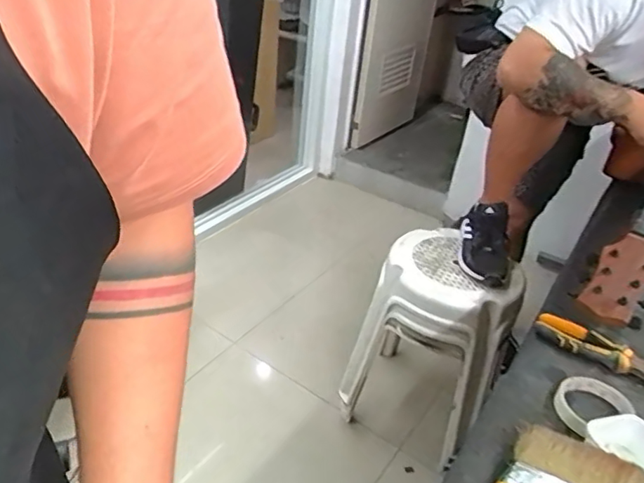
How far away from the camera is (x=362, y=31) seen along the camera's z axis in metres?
2.491

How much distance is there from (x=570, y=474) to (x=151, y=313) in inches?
17.69

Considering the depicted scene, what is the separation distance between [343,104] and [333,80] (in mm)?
131

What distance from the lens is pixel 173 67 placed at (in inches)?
9.35

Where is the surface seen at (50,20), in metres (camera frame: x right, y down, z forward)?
(-0.084, -0.068, 0.163)

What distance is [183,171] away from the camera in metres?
0.297

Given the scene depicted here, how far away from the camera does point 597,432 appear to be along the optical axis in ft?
2.021

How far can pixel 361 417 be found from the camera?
156.2 centimetres

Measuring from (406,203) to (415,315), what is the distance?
4.414 feet

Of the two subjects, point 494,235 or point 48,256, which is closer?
point 48,256

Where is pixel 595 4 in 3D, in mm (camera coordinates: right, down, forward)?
(520, -451, 1078)

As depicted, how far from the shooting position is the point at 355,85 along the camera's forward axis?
8.568 feet

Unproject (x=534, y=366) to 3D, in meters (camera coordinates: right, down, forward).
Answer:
(0.276, 0.163, 0.733)

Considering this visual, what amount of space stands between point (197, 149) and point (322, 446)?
1.340 meters

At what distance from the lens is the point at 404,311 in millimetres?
1278

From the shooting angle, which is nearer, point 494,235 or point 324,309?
point 494,235

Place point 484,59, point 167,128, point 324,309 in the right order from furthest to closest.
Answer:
1. point 324,309
2. point 484,59
3. point 167,128

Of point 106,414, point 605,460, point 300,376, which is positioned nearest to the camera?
point 106,414

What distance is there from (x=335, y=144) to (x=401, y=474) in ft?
5.560

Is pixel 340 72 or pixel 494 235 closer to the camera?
pixel 494 235

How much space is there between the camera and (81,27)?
173 mm

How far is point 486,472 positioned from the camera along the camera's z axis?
23.21 inches

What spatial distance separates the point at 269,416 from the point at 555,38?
117.6cm
